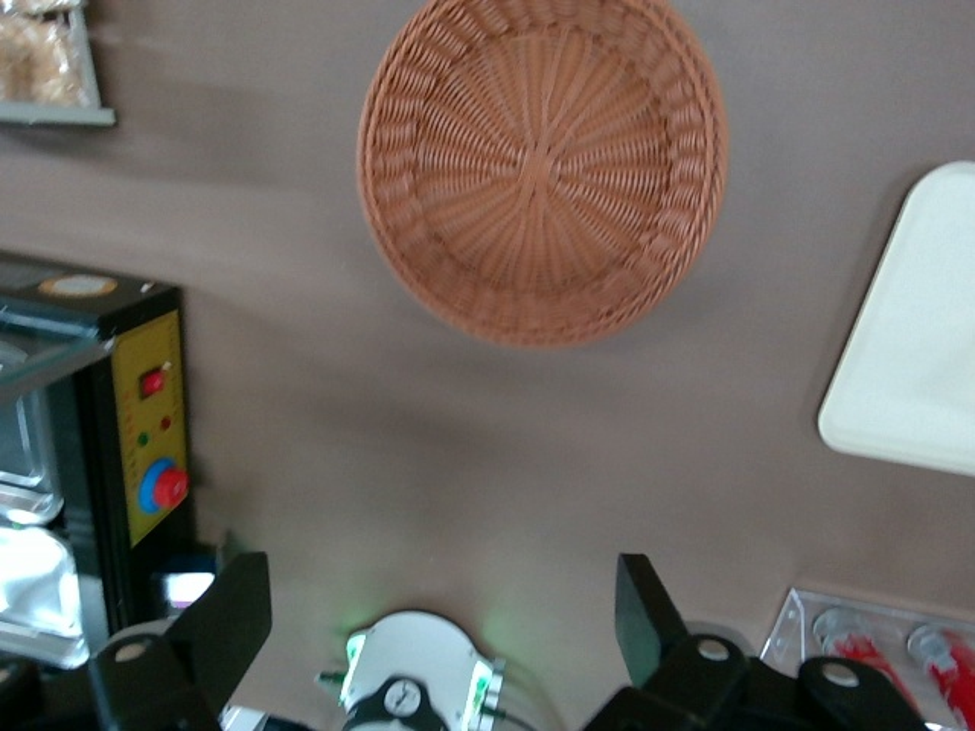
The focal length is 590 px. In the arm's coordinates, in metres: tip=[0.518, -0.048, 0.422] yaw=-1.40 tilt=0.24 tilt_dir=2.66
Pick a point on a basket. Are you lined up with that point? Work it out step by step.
Basket: pixel (541, 160)
Where the gripper would land: (539, 276)
Offset right in the picture ≈ 0.000 m
Offset up in the picture ≈ 0.101 m
Picture right, in the arm's axes = (cos(yaw), sin(yaw)) = (cos(-1.40), sin(-1.40)) = (0.170, -0.985)
Picture up, in the arm's axes = (-sin(yaw), cos(yaw)) = (0.985, 0.170)
Move = offset right × picture right + offset up × picture up = 0.000 × (0.170, -0.985) + 0.101 × (0.985, 0.170) = (0.099, 0.017) m
Target = tip + move = (0.518, -0.048) + (0.099, 0.017) = (0.617, -0.031) m
Length of the move = √(0.099² + 0.017²) = 0.100 m
Lined up (within 0.02 m)? 0.100 ≥ 0.02, so no
